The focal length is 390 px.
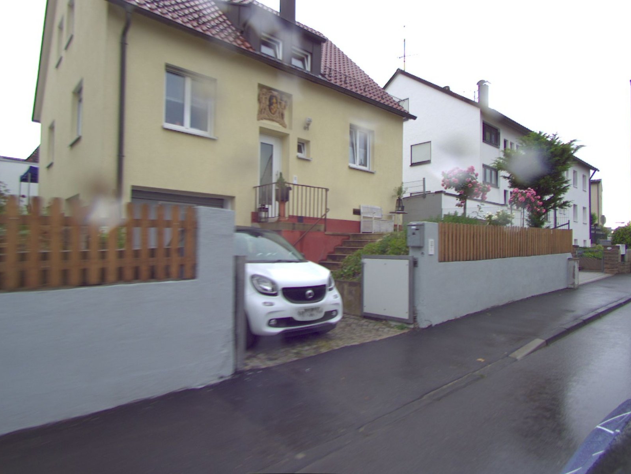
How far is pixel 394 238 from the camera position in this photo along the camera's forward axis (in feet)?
26.9

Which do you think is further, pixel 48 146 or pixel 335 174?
pixel 48 146

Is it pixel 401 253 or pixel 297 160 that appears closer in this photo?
pixel 401 253

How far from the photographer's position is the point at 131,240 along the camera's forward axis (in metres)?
3.22

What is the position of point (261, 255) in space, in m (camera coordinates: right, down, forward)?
(-0.76, 0.25, 5.48)

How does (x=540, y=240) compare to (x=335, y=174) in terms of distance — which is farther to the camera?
(x=335, y=174)

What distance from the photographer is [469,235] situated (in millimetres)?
7356

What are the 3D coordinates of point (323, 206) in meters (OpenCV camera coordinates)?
(0.24, -0.86, 11.37)

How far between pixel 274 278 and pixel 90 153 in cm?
572

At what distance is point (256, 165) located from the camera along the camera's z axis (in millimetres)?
9747

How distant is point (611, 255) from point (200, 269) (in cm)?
1809

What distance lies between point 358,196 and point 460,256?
558 centimetres

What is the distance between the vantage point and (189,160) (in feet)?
28.0

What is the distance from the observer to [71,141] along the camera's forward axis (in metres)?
9.29

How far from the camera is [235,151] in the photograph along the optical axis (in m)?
9.34

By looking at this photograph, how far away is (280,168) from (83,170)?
15.7 ft

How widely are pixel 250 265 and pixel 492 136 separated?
64.0ft

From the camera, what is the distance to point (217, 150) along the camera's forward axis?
901cm

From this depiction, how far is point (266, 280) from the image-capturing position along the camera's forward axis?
16.3 feet

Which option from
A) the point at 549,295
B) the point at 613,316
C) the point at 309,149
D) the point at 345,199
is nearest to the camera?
the point at 613,316

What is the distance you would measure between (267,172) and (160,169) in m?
3.07

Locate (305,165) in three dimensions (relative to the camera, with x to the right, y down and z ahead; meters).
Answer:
(-0.28, -1.91, 10.85)

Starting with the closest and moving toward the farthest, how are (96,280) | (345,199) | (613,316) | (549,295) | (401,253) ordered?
(96,280) → (401,253) → (613,316) → (549,295) → (345,199)
